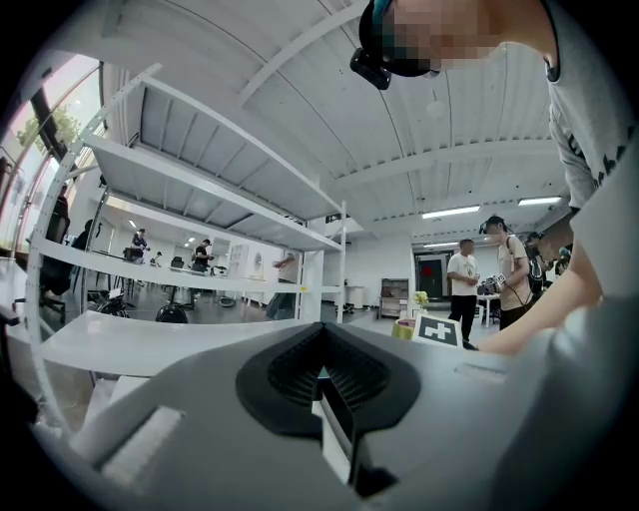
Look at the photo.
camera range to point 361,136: 159.2 centimeters
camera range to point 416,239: 483.4 centimeters
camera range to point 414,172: 208.0 centimeters
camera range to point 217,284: 57.2 centimeters
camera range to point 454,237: 423.8 centimeters
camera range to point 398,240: 462.9 centimeters
